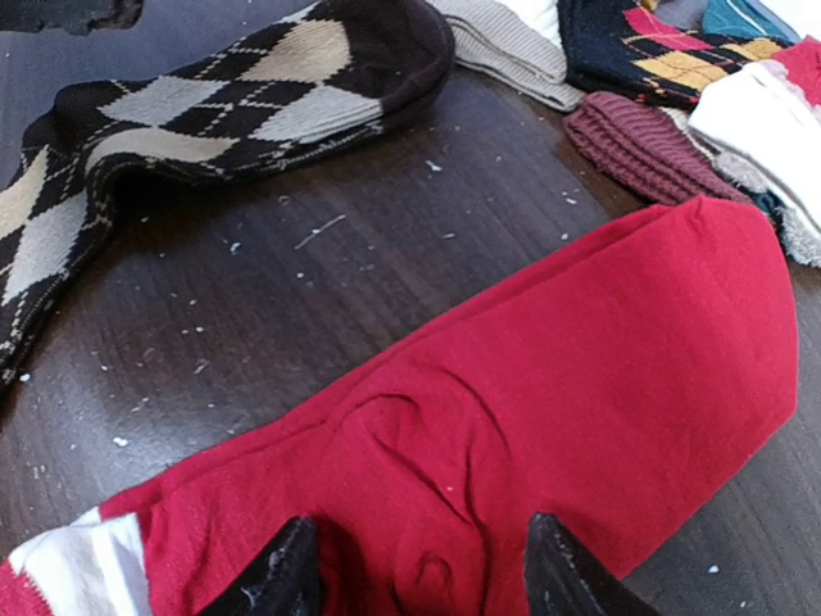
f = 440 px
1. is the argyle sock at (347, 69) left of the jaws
yes
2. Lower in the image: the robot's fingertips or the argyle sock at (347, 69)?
The robot's fingertips are lower in the image.
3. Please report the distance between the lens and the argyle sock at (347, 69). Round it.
Somewhere near 14 centimetres.
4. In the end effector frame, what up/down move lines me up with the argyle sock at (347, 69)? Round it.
It's 11 centimetres up.
